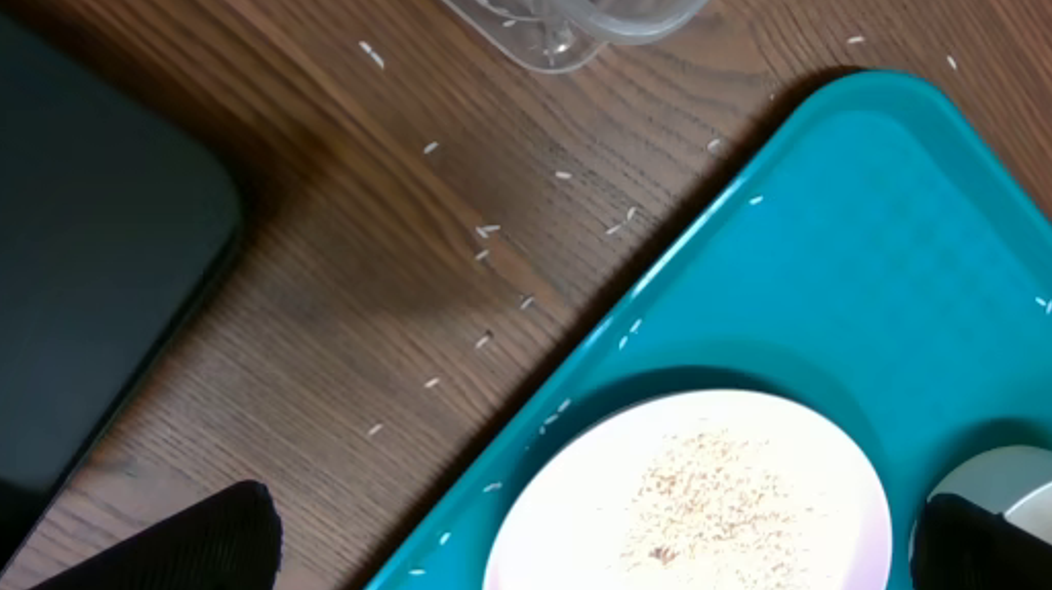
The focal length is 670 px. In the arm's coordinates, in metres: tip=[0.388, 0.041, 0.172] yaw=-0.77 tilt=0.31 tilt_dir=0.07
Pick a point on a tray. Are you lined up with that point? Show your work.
Tray: pixel (872, 289)
Where the gripper would land: (501, 271)
Error right in the picture ~ 0.162 m
Error up in the picture ~ -0.012 m
Picture right, in the arm's axes = (cos(yaw), sin(yaw)) = (cos(-0.77), sin(-0.77)) = (0.718, -0.696)
Picture up, in the arm's axes = (-sin(yaw), cos(yaw)) = (0.696, 0.718)
Move = error right * picture right + error up * picture up = 0.162 * (0.718, -0.696) + (-0.012) * (0.696, 0.718) = (0.108, -0.121) m
Goal = tip + move = (0.388, 0.041) + (0.108, -0.121) = (0.496, -0.080) m
Distance to move = sqrt(0.108**2 + (-0.121)**2) = 0.162 m
Lined up (within 0.02 m)? 0.162 >= 0.02, so no
